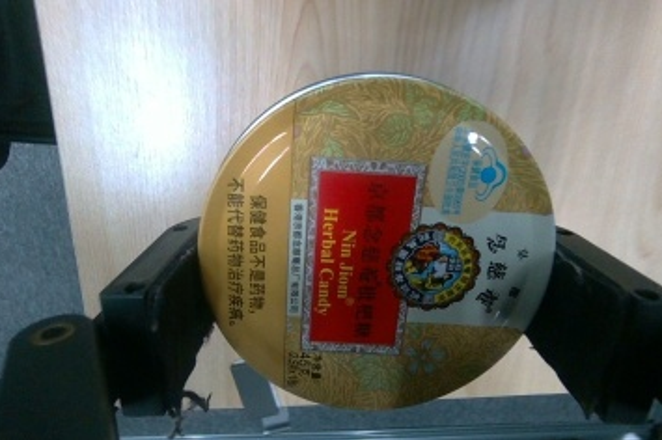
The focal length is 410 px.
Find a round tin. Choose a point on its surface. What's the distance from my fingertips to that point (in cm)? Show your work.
Where the fingertips would meet: pixel (355, 247), depth ≈ 11.2 cm
Round tin: pixel (377, 239), depth ≈ 7.3 cm
Forward = object depth − fingertip depth = 7.3 − 11.2 = -3.9 cm
Right of the fingertips ≈ 0.1 cm
Down from the fingertips ≈ -0.4 cm
Total distance = √(forward² + right² + down²) = √((-3.9)² + 0.1² + (-0.4)²) = 3.9 cm
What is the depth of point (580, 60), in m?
0.22
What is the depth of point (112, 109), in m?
0.20
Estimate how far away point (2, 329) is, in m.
0.90
